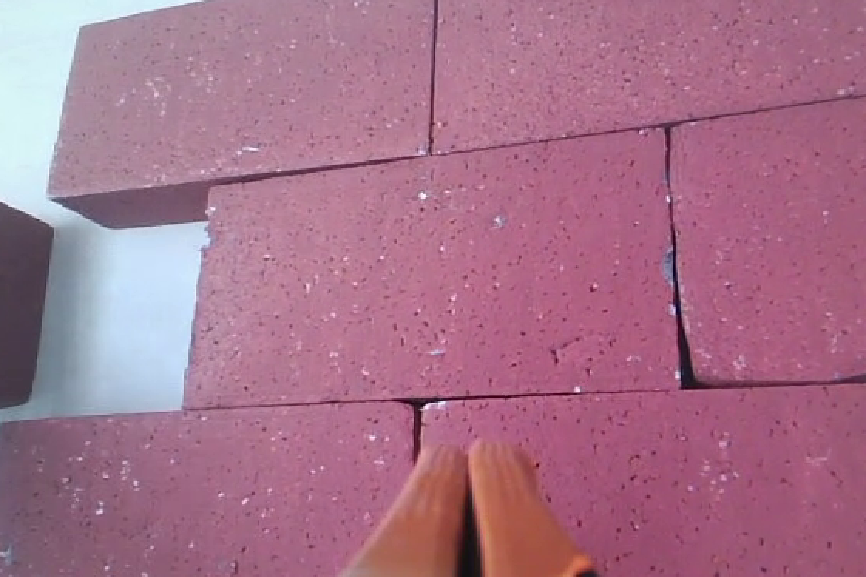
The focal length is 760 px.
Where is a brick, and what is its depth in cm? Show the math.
Location: (825, 226)
Opposite edges: (820, 105), (828, 378)
Span in pixels = sqrt((828 - 820)^2 + (378 - 105)^2) = 273 px
Real span: about 11.5 cm
Depth = focal length * real span / span in pixels = 760 * 11.5 / 273 = 32.0 cm
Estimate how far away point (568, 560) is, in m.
0.084
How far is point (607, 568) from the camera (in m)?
0.294
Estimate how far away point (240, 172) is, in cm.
40.6
